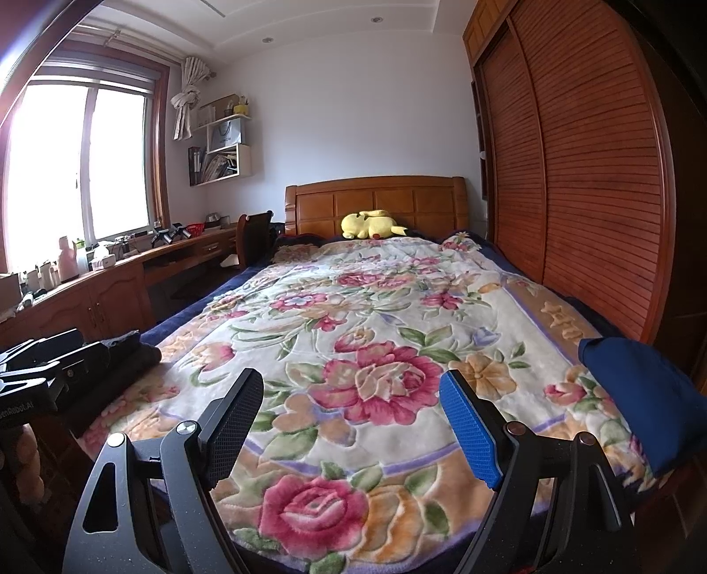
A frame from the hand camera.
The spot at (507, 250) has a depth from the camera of 108.9 centimetres.
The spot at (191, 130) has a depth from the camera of 176.6 centimetres.
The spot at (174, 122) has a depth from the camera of 163.1 centimetres.
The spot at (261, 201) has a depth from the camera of 211.7 centimetres.
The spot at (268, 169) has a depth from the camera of 201.6 centimetres.
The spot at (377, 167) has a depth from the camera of 193.2 centimetres.
